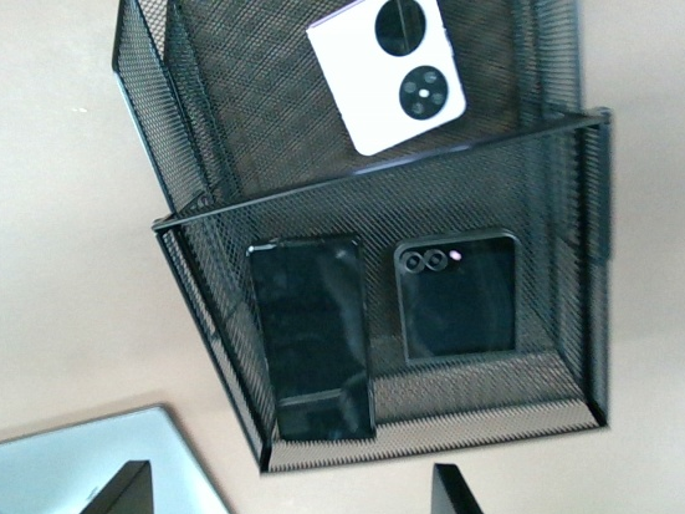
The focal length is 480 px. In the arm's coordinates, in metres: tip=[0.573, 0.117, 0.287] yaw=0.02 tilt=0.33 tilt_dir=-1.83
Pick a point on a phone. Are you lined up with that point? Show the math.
Phone: at (307, 279)
Spot straight below the gripper: (331, 291)
Error right in the image ≈ -0.015 m
Error up in the image ≈ 0.008 m
Image right, in the arm's axes = (cos(yaw), sin(yaw)) = (cos(0.02), sin(0.02)) = (1.000, 0.020)
Image up, in the arm's axes = (-sin(yaw), cos(yaw)) = (-0.020, 1.000)
Move = error right × image right + error up × image up = -0.015 × (1.000, 0.020) + 0.008 × (-0.020, 1.000) = (-0.015, 0.008) m
New position = tip + move = (0.573, 0.117) + (-0.015, 0.008) = (0.558, 0.125) m
Length of the move = √((-0.015)² + 0.008²) = 0.017 m
Lined up (within 0.02 m)? 0.017 < 0.02, so yes
